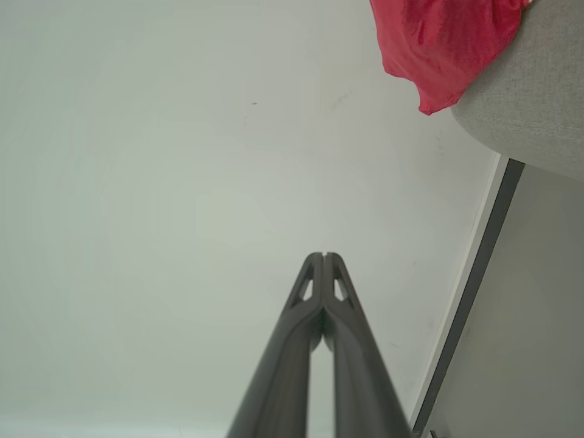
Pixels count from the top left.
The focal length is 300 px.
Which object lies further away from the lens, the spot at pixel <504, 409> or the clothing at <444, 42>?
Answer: spot at pixel <504, 409>
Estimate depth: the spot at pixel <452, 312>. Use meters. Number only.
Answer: 0.769
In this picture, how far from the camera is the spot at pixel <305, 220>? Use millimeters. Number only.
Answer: 688
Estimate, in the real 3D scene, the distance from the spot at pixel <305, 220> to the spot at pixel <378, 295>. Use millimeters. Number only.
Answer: 293
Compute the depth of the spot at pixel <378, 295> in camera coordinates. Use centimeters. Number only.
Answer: 76.2
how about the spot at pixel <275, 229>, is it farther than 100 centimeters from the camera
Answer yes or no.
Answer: No
